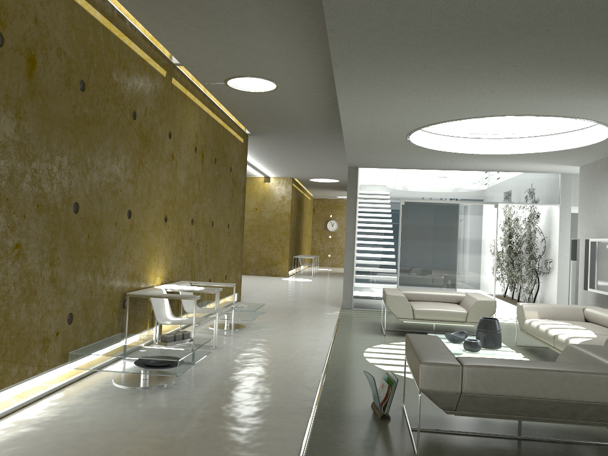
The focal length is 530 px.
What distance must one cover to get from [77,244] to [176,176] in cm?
239

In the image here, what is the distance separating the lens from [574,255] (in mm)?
8282

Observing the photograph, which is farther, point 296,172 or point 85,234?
point 296,172

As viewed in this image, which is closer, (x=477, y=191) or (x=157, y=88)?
(x=157, y=88)

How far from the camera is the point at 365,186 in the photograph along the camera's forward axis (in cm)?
1004

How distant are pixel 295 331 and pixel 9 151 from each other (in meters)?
4.64

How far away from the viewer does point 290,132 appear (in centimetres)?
1000

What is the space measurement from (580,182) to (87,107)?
7.77 meters

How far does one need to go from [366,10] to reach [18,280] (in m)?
2.91

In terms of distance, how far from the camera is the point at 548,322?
6.15 meters

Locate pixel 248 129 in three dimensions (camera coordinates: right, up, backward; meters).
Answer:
(-1.04, 1.86, -9.90)

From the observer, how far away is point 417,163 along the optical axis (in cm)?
930

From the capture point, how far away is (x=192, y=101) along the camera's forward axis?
7.07 metres

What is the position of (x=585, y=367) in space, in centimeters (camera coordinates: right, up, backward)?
(168, -83, -314)

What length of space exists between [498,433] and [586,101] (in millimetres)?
3257

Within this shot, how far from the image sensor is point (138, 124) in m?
5.41

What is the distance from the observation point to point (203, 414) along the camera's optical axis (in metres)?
3.74

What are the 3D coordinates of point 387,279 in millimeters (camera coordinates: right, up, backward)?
(1577, -971, -9954)

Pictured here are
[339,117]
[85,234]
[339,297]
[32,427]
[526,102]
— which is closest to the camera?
[32,427]

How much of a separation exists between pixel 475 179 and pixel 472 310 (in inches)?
138

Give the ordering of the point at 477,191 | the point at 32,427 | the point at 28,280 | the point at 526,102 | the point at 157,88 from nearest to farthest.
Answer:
1. the point at 32,427
2. the point at 28,280
3. the point at 526,102
4. the point at 157,88
5. the point at 477,191

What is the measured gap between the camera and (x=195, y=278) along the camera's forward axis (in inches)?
295

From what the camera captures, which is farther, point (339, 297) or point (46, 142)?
point (339, 297)
